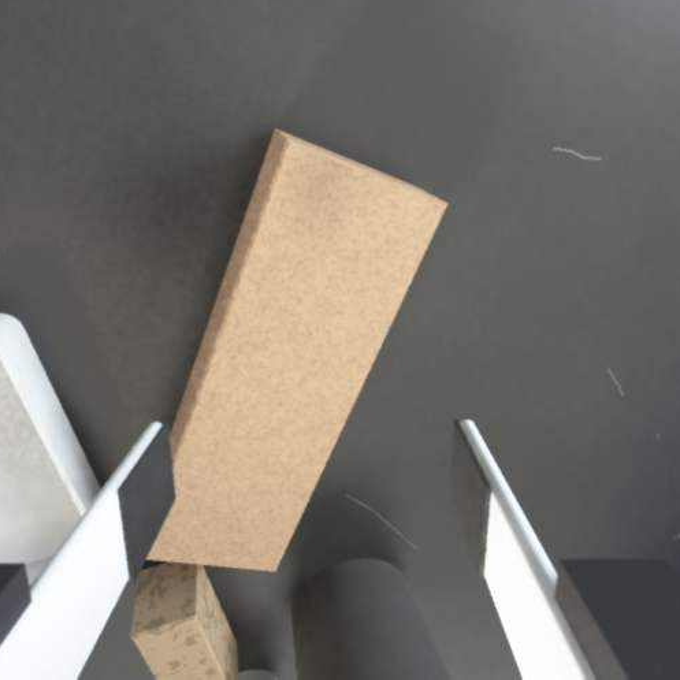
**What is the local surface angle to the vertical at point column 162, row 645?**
90 deg

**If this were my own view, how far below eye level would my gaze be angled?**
59 deg

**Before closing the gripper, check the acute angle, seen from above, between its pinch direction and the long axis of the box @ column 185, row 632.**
80 deg

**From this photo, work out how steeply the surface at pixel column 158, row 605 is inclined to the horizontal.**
90 deg

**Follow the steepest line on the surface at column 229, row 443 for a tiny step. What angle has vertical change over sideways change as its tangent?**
0 deg

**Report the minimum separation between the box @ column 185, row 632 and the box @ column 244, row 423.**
2.4 cm

